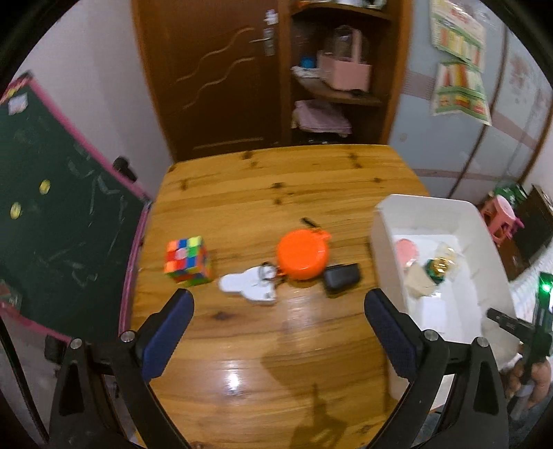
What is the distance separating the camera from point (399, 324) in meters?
0.073

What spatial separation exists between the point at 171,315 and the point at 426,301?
0.320m

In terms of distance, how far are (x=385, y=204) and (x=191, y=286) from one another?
0.339 m

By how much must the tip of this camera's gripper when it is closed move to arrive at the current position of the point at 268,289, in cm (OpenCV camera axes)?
(-1.2, 4.6, 15.7)

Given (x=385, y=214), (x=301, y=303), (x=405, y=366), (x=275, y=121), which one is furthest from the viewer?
(x=275, y=121)

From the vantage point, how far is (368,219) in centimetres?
38.0

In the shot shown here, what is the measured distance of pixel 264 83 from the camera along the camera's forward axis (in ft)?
3.557

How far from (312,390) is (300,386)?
0.018m

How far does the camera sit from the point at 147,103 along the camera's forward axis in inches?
37.67

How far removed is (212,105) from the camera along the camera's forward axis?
115.7 centimetres

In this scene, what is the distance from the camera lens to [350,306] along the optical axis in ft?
0.937

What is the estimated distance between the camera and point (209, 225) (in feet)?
1.260

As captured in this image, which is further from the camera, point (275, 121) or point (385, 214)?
point (275, 121)

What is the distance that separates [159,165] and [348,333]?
4.628 ft

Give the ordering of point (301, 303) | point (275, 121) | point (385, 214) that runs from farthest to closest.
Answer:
point (275, 121) > point (385, 214) > point (301, 303)

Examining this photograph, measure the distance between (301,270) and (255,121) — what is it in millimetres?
1305

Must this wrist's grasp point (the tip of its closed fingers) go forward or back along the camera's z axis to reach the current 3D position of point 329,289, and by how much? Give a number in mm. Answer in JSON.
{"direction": "forward", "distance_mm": 155}

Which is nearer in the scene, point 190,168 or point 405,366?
point 405,366

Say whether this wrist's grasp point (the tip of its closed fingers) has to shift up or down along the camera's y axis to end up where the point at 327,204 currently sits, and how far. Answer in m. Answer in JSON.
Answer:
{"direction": "up", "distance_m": 0.087}

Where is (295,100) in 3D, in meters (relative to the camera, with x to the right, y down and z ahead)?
(0.118, -0.846, 1.186)

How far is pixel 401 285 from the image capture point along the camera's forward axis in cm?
21.7

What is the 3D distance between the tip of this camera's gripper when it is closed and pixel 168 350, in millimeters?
76

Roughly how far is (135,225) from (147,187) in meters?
0.660

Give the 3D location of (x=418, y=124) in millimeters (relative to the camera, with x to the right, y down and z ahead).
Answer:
(648, -491, 728)

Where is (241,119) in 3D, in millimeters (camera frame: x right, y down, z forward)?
(-241, -750, 1278)

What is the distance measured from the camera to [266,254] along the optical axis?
0.344 meters
